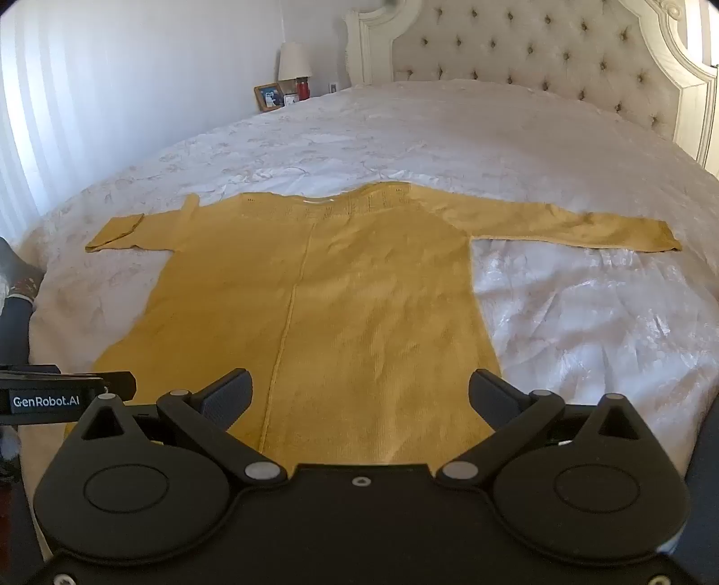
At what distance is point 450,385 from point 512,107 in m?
0.954

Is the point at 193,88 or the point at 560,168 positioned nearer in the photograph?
the point at 560,168

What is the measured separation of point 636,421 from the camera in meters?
0.062

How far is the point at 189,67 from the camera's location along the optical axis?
1.152 metres

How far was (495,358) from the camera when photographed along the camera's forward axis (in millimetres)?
270

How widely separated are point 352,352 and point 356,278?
9.6 centimetres

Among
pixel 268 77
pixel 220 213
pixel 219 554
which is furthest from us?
pixel 268 77

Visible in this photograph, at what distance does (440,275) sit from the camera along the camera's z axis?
1.153 feet

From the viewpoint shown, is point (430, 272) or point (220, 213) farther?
point (220, 213)

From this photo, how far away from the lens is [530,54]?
854mm

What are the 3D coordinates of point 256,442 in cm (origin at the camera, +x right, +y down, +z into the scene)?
(-8.3, 10.5, 22.5)

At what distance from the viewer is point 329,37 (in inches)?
52.92

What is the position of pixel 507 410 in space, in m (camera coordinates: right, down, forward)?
(0.044, 0.034, 0.095)

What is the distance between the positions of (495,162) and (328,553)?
703 millimetres

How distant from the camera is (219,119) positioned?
1435mm

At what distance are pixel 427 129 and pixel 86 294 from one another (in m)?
0.835

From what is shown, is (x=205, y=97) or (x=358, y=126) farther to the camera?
(x=205, y=97)

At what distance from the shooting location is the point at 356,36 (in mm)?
1219

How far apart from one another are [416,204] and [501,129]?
514 millimetres

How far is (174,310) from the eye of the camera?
333 millimetres

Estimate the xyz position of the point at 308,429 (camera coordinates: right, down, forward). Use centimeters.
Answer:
(-4.4, 9.5, 23.2)

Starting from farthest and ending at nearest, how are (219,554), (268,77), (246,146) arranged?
(268,77) > (246,146) > (219,554)

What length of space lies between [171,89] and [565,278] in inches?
67.84
